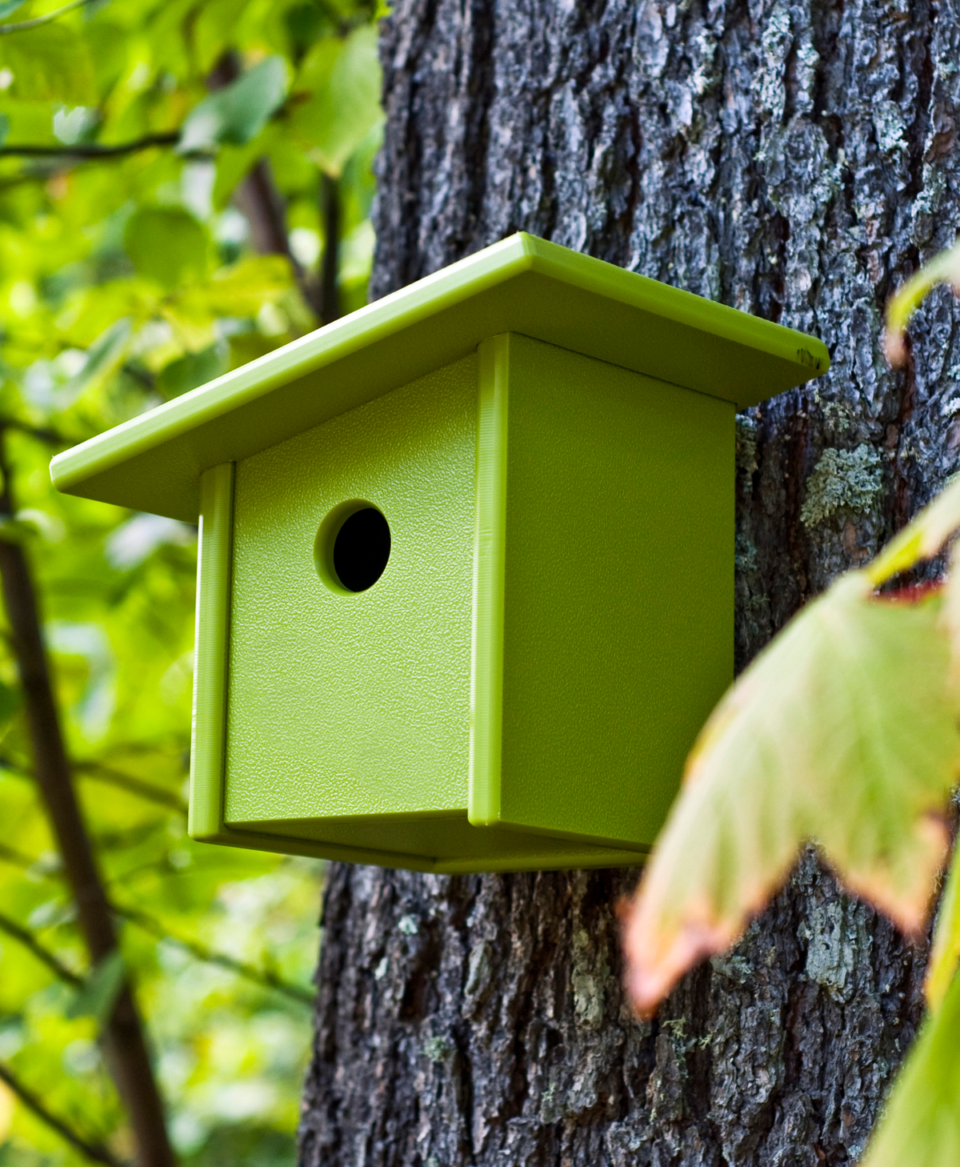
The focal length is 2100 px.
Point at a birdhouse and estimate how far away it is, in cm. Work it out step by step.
Position in the image: (460, 562)
Endpoints: (203, 836), (699, 298)
Size in pixels = √((699 - 203)² + (836 - 298)²) = 732 px
Physical size ≈ 23.4 cm
Distance = focal length × physical size / size in pixels = 2100 × 23.4 / 732 = 67.1 cm
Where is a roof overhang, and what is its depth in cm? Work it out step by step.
Position in the image: (430, 344)
Endpoints: (50, 467), (814, 338)
Size in pixels = √((814 - 50)² + (467 - 338)²) = 775 px
Physical size ≈ 24.7 cm
Distance = focal length × physical size / size in pixels = 2100 × 24.7 / 775 = 66.9 cm
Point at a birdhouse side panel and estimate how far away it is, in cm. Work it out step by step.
Position in the image: (608, 590)
Endpoints: (601, 838), (618, 369)
Size in pixels = √((618 - 601)² + (838 - 369)²) = 469 px
Physical size ≈ 14.8 cm
Distance = focal length × physical size / size in pixels = 2100 × 14.8 / 469 = 66.3 cm
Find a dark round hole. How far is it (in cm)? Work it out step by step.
Position in the image: (362, 550)
Endpoints: (353, 591), (371, 507)
Size in pixels = √((371 - 353)² + (591 - 507)²) = 86 px
Physical size ≈ 3.1 cm
Distance = focal length × physical size / size in pixels = 2100 × 3.1 / 86 = 75.7 cm
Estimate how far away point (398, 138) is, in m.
0.87
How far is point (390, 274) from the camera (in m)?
0.86
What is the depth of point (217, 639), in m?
0.74
